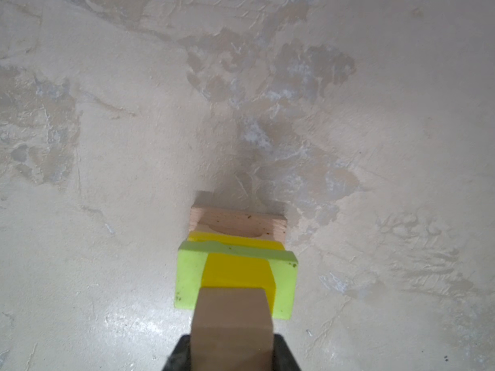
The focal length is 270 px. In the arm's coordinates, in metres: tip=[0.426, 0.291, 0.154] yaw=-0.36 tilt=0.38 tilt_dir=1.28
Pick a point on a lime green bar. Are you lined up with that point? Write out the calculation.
Lime green bar: at (194, 252)
Going straight down, the gripper lands at: (229, 355)
Offset right in the picture ~ -0.018 m
Offset up in the picture ~ 0.022 m
Picture right, in the arm's axes = (cos(yaw), sin(yaw)) = (cos(-0.36), sin(-0.36)) = (0.936, -0.352)
Picture up, in the arm's axes = (-sin(yaw), cos(yaw)) = (0.352, 0.936)
Move = offset right * picture right + offset up * picture up = -0.018 * (0.936, -0.352) + 0.022 * (0.352, 0.936) = (-0.009, 0.027) m
Goal = tip + move = (0.426, 0.291) + (-0.009, 0.027) = (0.417, 0.318) m
Length of the move = sqrt((-0.009)**2 + 0.027**2) = 0.028 m
Lined up (within 0.02 m)? 0.028 >= 0.02, so no
